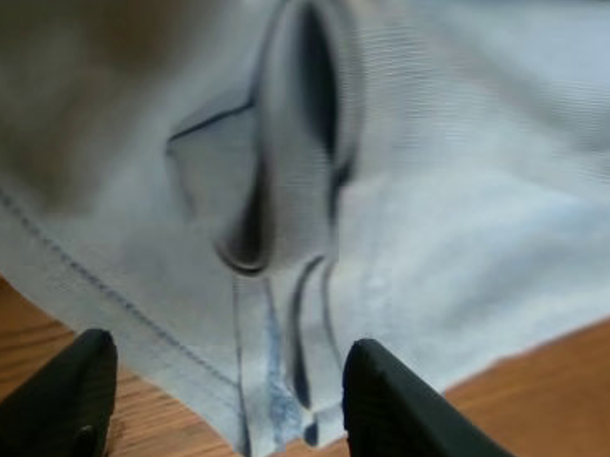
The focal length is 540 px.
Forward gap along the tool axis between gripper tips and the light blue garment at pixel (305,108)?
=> about 3.2 centimetres
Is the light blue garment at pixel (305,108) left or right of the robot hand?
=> right
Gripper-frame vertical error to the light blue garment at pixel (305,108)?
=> up: 3.5 centimetres
